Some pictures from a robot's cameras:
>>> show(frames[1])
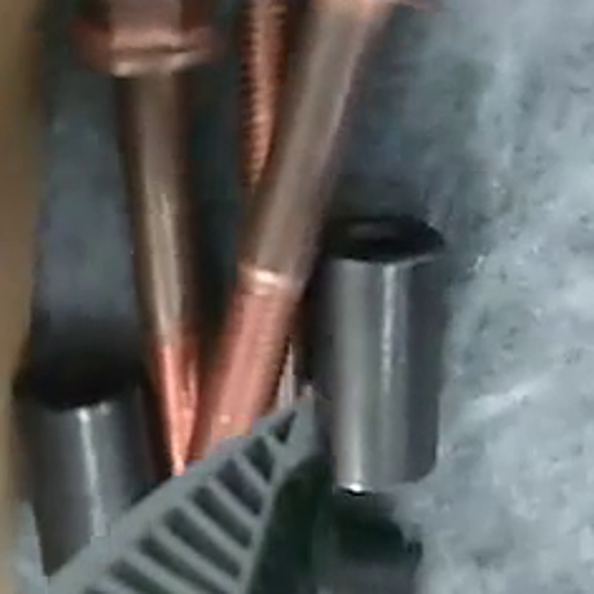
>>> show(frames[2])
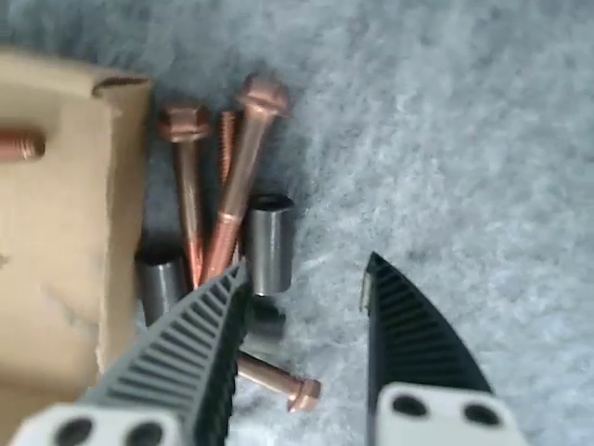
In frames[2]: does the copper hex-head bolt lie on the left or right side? Left.
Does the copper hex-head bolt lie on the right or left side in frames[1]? Left.
